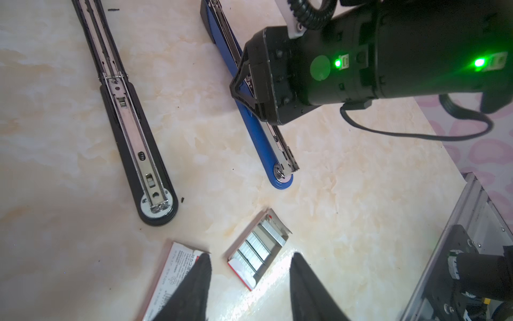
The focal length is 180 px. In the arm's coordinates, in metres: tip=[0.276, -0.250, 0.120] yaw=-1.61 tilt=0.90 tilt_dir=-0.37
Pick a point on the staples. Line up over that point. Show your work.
Staples: at (256, 249)
Spot straight below the gripper: (208, 249)
Gap right in the picture ≈ 0.057 m
Gap up in the picture ≈ -0.002 m
Picture right, in the arm's axes = (cos(yaw), sin(yaw)) = (cos(-1.61), sin(-1.61)) = (-0.039, -0.999)
Picture up, in the arm's axes = (-sin(yaw), cos(yaw)) = (0.999, -0.039)
Move = gap right * picture right + gap up * picture up = 0.057 * (-0.039, -0.999) + (-0.002) * (0.999, -0.039) = (-0.004, -0.057) m
New position = tip + move = (0.276, -0.250) + (-0.004, -0.057) = (0.272, -0.307) m
Distance to move = sqrt((-0.004)^2 + (-0.057)^2) = 0.057 m
Lined up to begin with (within 0.02 m)? 0.057 >= 0.02, so no
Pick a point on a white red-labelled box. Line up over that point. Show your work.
White red-labelled box: at (178, 275)
Spot straight below the gripper: (208, 249)
Gap right in the picture ≈ -0.028 m
Gap up in the picture ≈ -0.018 m
Picture right, in the arm's axes = (cos(yaw), sin(yaw)) = (cos(-1.61), sin(-1.61)) = (-0.039, -0.999)
Picture up, in the arm's axes = (-sin(yaw), cos(yaw)) = (0.999, -0.039)
Move = gap right * picture right + gap up * picture up = -0.028 * (-0.039, -0.999) + (-0.018) * (0.999, -0.039) = (-0.017, 0.029) m
New position = tip + move = (0.276, -0.250) + (-0.017, 0.029) = (0.259, -0.221) m
Distance to move = sqrt((-0.017)^2 + 0.029^2) = 0.034 m
Lined up to begin with (within 0.02 m)? 0.034 >= 0.02, so no
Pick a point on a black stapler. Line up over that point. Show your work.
Black stapler: at (133, 133)
Spot straight below the gripper: (208, 249)
Gap right in the picture ≈ -0.084 m
Gap up in the picture ≈ 0.099 m
Picture right, in the arm's axes = (cos(yaw), sin(yaw)) = (cos(-1.61), sin(-1.61)) = (-0.039, -0.999)
Picture up, in the arm's axes = (-sin(yaw), cos(yaw)) = (0.999, -0.039)
Move = gap right * picture right + gap up * picture up = -0.084 * (-0.039, -0.999) + 0.099 * (0.999, -0.039) = (0.102, 0.080) m
New position = tip + move = (0.276, -0.250) + (0.102, 0.080) = (0.378, -0.170) m
Distance to move = sqrt(0.102^2 + 0.080^2) = 0.130 m
Lined up to begin with (within 0.02 m)? 0.130 >= 0.02, so no
